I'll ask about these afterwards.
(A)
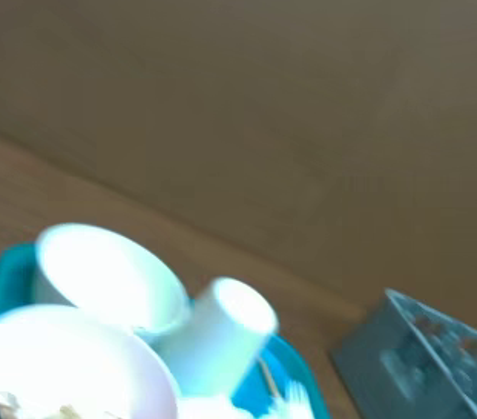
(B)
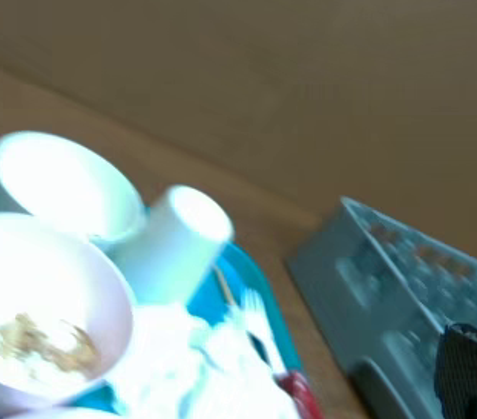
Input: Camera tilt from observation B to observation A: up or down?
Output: up
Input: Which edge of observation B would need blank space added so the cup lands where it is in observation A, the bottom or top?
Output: top
